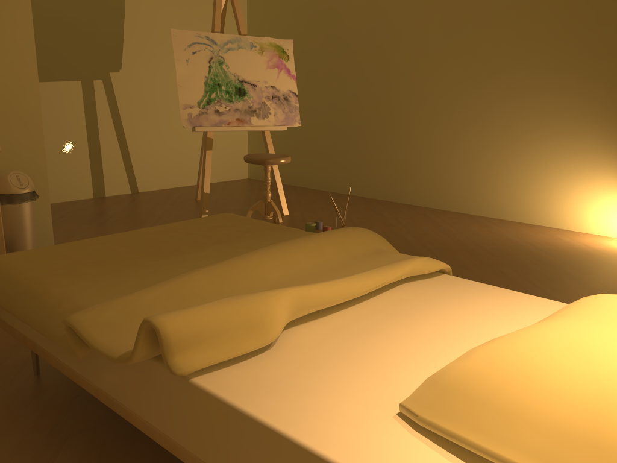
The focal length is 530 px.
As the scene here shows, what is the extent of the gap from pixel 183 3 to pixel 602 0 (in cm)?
382

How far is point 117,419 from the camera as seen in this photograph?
1.63 m

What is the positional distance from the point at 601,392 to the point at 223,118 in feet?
12.0

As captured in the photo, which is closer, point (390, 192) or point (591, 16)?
point (591, 16)

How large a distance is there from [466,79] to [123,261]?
369 cm

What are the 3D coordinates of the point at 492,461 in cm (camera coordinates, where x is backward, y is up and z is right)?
(-84, -36, 29)

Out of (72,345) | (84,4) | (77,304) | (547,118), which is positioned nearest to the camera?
(72,345)

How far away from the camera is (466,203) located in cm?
475

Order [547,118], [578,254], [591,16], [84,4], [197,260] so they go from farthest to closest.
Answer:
1. [84,4]
2. [547,118]
3. [591,16]
4. [578,254]
5. [197,260]

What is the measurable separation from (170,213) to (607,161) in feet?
11.3

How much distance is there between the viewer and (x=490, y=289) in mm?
1698

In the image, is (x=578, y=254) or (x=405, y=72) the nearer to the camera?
(x=578, y=254)

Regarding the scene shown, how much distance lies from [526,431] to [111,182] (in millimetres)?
4996

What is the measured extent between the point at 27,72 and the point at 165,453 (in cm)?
263

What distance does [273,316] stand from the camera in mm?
1238

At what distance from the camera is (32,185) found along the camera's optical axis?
3.05 metres

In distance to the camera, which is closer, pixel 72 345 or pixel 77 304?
pixel 72 345

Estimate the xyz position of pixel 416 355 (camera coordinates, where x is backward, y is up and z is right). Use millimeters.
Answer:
(-1248, -289, 251)

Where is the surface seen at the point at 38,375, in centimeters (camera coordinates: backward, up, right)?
(-187, -50, -95)

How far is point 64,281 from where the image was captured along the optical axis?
157 centimetres

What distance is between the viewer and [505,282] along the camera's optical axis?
9.70 feet

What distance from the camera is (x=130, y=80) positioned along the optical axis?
518cm

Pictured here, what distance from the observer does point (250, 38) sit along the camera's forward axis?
4.27 metres
